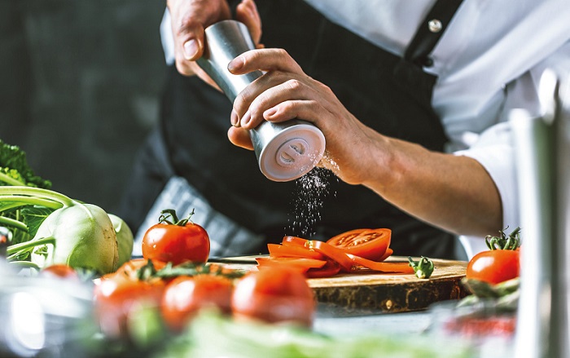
Operator: What is the distance between the camera and the spot at pixel x=249, y=70? (in cm)
Robot: 116.1
Operator: What is the distance between the camera and the tree trunk slice board located at x=382, y=288? (in cm)
Robot: 107.0
Operator: What is the distance between the camera and the whole red tomato located at x=274, y=297? (in cm)
Robot: 79.7
Operator: What is the distance between the camera and the spot at pixel x=545, y=143? (in cm)
Robot: 71.1
Operator: What is the distance between the camera and the spot at pixel x=549, y=173? (in cm)
Robot: 71.1
Operator: What is the distance between the camera and the spot at pixel x=383, y=171? (in cm)
Robot: 138.1
